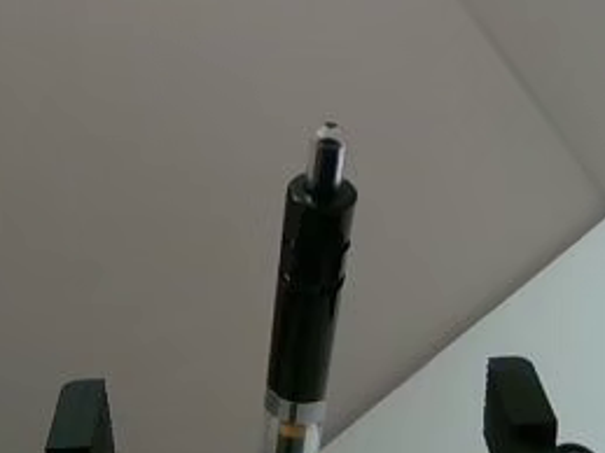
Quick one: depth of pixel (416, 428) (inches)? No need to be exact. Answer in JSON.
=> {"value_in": 31}
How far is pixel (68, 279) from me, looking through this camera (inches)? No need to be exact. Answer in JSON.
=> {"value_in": 29}
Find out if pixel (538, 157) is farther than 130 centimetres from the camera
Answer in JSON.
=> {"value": false}
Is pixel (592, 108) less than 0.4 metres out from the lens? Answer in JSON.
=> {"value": false}
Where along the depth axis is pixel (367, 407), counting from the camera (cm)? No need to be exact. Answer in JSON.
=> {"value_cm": 84}
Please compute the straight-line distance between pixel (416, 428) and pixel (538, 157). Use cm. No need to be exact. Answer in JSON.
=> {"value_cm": 26}
